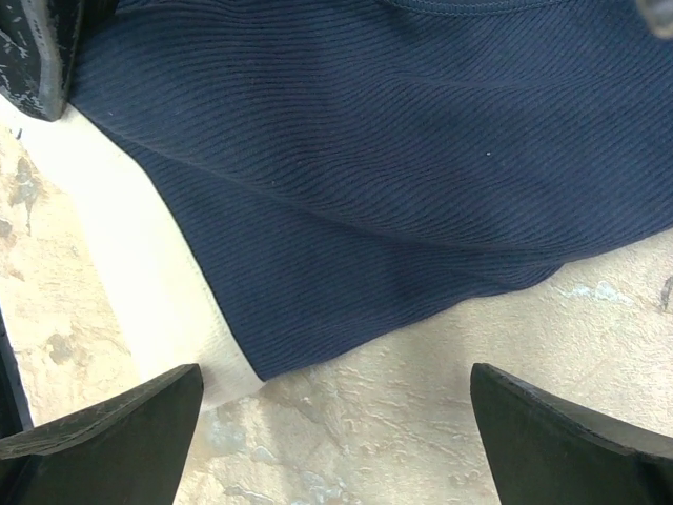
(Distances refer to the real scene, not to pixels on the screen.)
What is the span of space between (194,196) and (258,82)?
0.044m

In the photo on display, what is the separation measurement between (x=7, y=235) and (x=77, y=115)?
82mm

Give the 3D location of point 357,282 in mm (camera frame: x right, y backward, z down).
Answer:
(7, -155, 10)

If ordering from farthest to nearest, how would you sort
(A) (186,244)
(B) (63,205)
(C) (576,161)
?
(B) (63,205)
(A) (186,244)
(C) (576,161)

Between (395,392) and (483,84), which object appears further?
(395,392)

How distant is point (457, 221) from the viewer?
5.48 inches

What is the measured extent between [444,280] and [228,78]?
0.300 ft

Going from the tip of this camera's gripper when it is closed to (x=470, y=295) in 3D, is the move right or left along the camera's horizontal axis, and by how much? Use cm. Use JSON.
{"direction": "right", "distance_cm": 4.7}

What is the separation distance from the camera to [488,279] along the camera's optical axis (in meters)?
0.153

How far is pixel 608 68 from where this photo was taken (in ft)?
0.438

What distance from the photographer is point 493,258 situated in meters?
0.147

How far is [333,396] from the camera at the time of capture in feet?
0.566

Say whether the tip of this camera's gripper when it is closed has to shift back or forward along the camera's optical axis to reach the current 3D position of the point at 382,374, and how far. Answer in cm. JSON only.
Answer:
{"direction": "forward", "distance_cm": 2.2}

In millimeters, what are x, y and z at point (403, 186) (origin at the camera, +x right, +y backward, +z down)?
(20, -139, -20)

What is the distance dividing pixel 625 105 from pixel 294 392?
0.481 ft

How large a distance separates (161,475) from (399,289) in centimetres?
8.8

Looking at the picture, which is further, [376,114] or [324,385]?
[324,385]

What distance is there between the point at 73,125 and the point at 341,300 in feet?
0.336

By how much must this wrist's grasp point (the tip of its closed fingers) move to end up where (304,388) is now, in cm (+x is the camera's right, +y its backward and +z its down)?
(-1.2, -2.9, 1.4)

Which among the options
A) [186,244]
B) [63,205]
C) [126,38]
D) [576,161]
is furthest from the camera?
[63,205]

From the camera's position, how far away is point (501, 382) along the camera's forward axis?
0.118 metres

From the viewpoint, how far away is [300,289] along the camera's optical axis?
0.511 feet

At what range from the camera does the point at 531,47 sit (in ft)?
0.450

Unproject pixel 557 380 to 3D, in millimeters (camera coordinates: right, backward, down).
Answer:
(77, -157, 45)

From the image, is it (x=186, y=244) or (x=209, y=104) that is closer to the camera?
(x=209, y=104)

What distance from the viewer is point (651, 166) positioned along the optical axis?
5.27 inches

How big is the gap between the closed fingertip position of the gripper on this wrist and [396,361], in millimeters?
31
